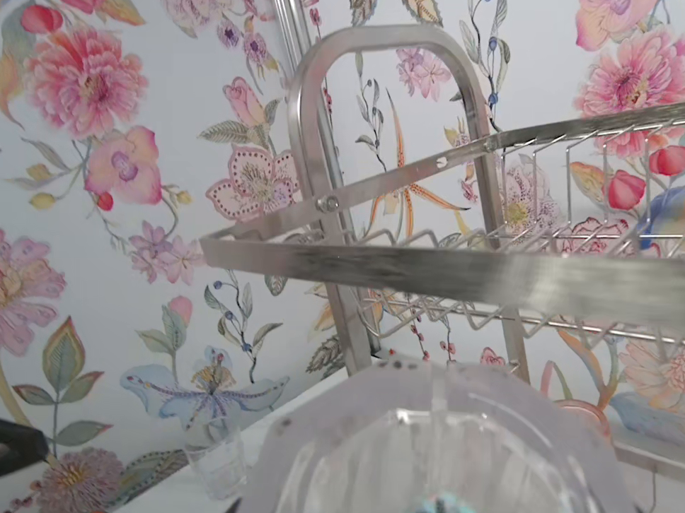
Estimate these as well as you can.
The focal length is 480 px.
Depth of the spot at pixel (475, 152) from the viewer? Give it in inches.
Approximately 13.6 inches.
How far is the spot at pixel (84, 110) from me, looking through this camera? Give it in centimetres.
Approximately 65.6 centimetres.
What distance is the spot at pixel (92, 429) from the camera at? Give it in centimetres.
Approximately 68.7 centimetres.
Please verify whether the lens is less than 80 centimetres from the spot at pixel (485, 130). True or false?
True.
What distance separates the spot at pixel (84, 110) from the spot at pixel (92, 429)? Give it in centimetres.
Approximately 38.2 centimetres.
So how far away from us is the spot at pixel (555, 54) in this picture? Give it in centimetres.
Approximately 46.8 centimetres.
